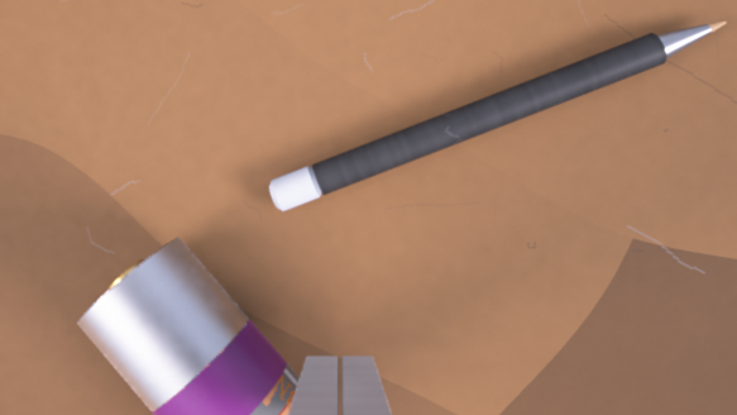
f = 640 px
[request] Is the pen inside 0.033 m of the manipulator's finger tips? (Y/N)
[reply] N
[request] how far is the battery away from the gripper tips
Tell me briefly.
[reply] About 0.031 m from the battery.
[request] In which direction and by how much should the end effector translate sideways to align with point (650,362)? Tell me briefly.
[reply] Just about 0.069 m to the right.
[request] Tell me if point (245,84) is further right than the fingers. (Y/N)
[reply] N
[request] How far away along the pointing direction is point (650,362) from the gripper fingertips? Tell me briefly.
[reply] 0.015 m ahead.
